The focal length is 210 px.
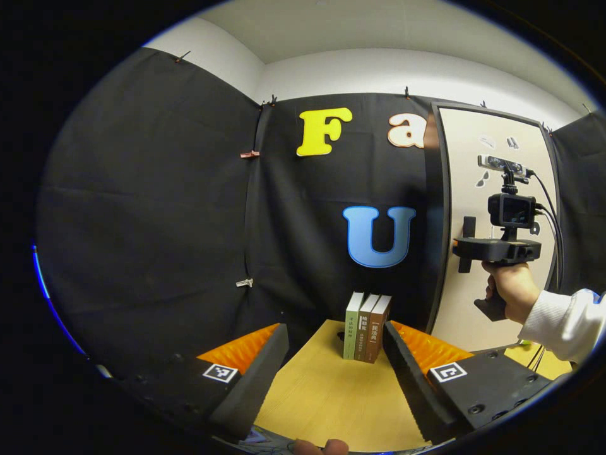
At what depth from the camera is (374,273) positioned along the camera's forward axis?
87.4cm

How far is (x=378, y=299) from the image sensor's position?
2.185 ft

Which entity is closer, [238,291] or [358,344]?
[358,344]

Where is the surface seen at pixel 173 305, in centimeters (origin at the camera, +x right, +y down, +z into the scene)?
(-48.1, 30.7, 56.6)

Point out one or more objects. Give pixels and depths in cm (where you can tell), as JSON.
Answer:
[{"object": "white sleeve", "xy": [569, 320]}, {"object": "wooden table", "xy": [330, 399]}, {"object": "handle", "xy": [469, 226], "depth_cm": 35.3}]

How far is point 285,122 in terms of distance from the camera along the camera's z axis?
0.983m

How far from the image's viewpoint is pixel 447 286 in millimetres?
401

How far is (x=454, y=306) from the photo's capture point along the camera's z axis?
1.284 feet

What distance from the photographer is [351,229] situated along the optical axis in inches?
35.78

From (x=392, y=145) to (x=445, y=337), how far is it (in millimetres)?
923

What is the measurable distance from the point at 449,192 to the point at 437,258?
205 millimetres

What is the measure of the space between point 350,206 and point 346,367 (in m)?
0.775

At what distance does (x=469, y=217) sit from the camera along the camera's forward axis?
1.167 feet

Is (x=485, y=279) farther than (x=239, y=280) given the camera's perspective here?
No

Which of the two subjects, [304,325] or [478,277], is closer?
[478,277]

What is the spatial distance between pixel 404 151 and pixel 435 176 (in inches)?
15.54

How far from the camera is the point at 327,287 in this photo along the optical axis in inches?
37.72

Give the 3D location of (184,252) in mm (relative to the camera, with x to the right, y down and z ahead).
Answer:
(-439, 99, 642)
